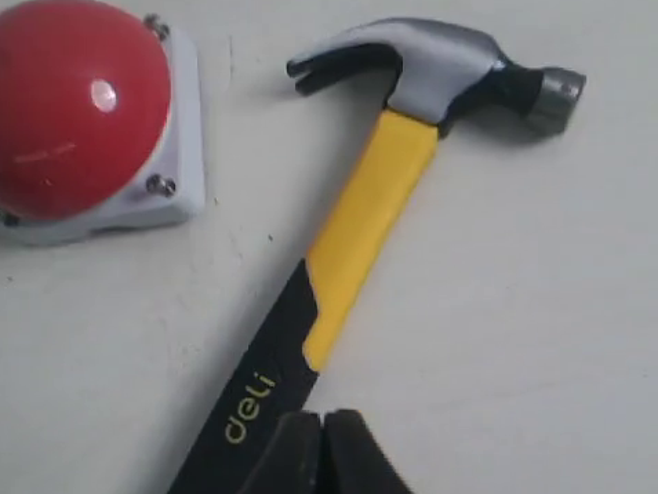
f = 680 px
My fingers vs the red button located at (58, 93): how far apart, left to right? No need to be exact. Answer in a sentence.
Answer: The arm's lateral step to align the jaws with the red button located at (58, 93) is 0.09 metres left.
